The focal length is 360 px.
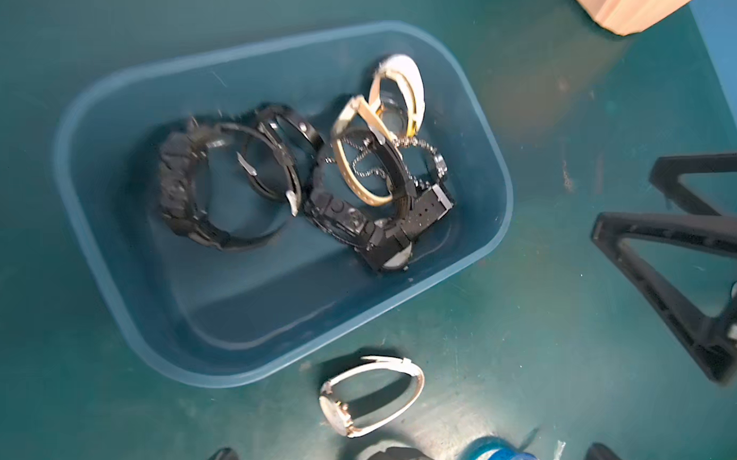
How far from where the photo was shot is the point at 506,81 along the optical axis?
1.129 ft

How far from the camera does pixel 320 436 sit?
24.4cm

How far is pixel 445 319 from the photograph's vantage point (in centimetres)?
28.1

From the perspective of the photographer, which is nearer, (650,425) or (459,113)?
(459,113)

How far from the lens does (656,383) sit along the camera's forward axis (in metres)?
0.320

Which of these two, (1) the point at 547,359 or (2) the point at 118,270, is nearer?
(2) the point at 118,270

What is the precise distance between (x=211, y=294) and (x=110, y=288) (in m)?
0.073

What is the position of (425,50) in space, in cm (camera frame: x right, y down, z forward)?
(4.2, -11.9, 25.4)

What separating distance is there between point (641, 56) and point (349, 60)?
394mm

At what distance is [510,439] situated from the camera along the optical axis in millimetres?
273

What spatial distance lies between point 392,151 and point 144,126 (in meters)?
0.144

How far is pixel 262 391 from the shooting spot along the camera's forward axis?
9.50 inches

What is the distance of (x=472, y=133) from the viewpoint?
260 mm

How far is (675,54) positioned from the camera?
0.429 metres

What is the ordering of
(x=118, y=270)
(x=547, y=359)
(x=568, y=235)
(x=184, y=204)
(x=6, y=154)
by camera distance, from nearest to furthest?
(x=118, y=270) → (x=184, y=204) → (x=6, y=154) → (x=547, y=359) → (x=568, y=235)

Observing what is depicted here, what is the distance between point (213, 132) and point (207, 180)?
0.032 meters

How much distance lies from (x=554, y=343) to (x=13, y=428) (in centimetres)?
36.7

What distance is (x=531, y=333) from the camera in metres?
0.298

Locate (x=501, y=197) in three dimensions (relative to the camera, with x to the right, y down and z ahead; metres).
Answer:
(0.098, -0.022, 0.251)

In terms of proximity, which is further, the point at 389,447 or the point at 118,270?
the point at 389,447

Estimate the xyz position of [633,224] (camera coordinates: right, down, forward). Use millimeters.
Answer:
(116, -2, 143)

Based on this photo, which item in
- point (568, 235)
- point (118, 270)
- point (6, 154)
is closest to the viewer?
point (118, 270)

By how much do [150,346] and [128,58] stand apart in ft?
0.620
